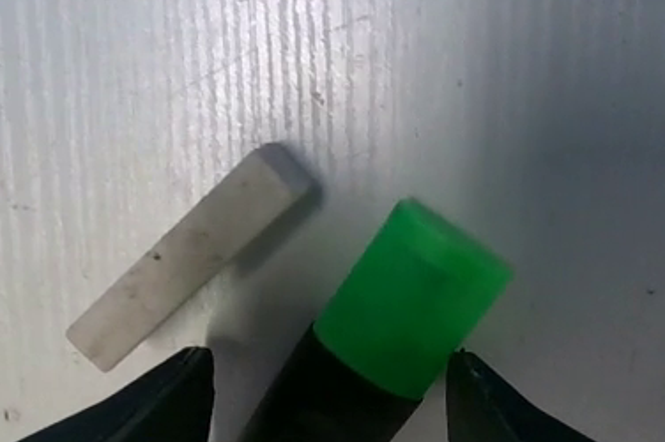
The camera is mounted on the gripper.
**How much jaw opening does the eraser located at (267,182) require? Round it. Use a full sentence.**
The estimated width of the eraser located at (267,182) is 0.01 m.

**i need the depth for the eraser located at (267,182)
Round it. Use a full sentence.**
Along the camera's viewing axis, the eraser located at (267,182) is 0.12 m out.

**From end to end, how long is the eraser located at (267,182)? Round it. Use a full sentence.**
The real-world length of the eraser located at (267,182) comes to approximately 0.06 m.

